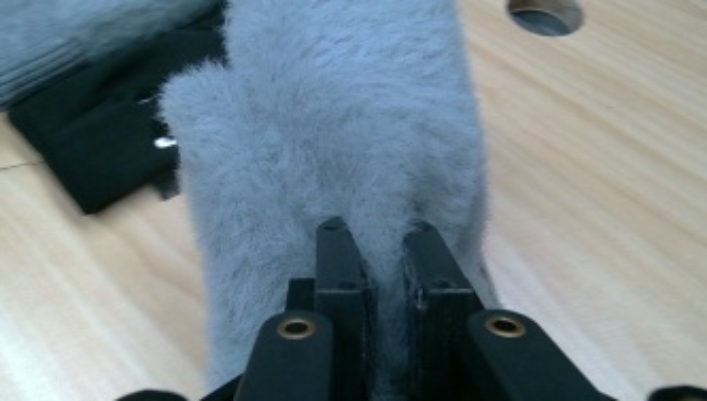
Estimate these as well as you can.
> Quick one: depth of pixel (642,147) in cm? Use a full sentence.
Looking through the camera, pixel (642,147) is about 25.6 cm away.
> How far does pixel (587,319) lie from the point of view of this shot in cm? Use a full sentence.
The estimated depth of pixel (587,319) from the camera is 20.5 cm.
> Judging by depth only, is pixel (648,211) nearer to the viewer than pixel (678,75)? True or false?
True
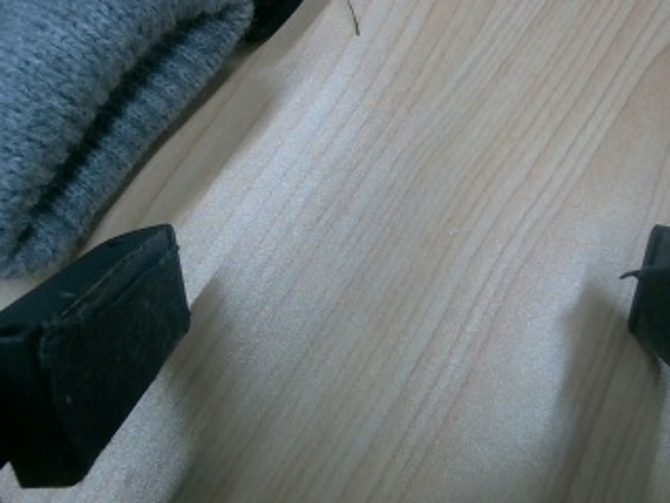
> Quick one: depth of pixel (618,233) in cm? Use a full sentence.
Looking through the camera, pixel (618,233) is about 10.0 cm away.
> How far does pixel (174,120) lie from the point of view of this shot in cm? Use a full sentence.
The estimated depth of pixel (174,120) from the camera is 11.9 cm.
